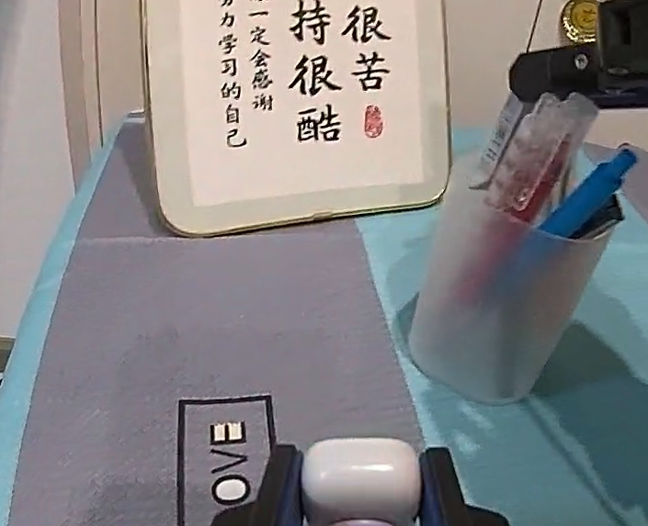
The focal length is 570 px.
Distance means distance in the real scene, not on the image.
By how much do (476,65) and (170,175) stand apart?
1.549ft

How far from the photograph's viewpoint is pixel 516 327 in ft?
0.70

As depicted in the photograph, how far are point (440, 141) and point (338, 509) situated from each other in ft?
0.98

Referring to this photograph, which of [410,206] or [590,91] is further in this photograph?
[410,206]

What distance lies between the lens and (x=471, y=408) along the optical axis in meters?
0.24

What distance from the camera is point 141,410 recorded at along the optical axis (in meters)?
0.22

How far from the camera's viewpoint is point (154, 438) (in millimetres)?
209

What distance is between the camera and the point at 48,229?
693 mm

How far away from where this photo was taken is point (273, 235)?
0.33 meters

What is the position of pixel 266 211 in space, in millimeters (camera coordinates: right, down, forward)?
(-34, -30, 328)

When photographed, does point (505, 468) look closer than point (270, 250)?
Yes

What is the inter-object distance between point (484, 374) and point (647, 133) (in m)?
0.64

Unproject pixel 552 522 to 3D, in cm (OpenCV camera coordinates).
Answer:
(9.0, 10.2, 19.3)

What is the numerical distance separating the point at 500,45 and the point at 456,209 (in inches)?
19.99

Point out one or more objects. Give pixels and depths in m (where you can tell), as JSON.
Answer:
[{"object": "clear pen box", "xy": [536, 154]}, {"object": "blue pen", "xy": [586, 200], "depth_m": 0.169}, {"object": "translucent pen cup", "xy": [499, 301], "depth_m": 0.210}, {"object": "framed calligraphy board", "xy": [297, 35], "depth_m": 0.312}]

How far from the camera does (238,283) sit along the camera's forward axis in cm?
29.0

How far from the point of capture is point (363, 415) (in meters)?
0.23

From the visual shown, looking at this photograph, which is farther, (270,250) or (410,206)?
(410,206)
